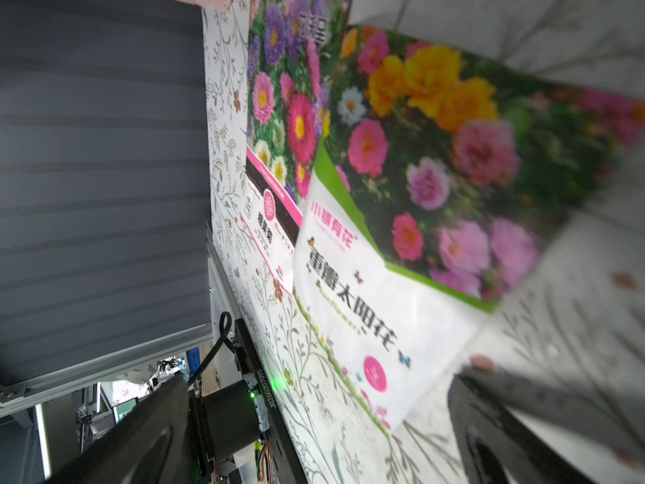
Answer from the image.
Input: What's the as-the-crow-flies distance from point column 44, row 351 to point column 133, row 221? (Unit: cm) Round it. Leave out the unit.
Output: 29
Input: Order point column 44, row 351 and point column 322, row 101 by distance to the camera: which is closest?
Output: point column 322, row 101
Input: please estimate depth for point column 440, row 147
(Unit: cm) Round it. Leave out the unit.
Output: 8
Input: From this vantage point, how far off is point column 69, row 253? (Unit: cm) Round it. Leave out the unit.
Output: 42
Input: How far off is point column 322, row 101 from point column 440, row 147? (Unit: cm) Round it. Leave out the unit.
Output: 7
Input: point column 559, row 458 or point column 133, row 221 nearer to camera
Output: point column 559, row 458
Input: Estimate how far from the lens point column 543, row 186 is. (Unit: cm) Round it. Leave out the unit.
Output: 6
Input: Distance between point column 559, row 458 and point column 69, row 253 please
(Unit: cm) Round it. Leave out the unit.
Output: 57
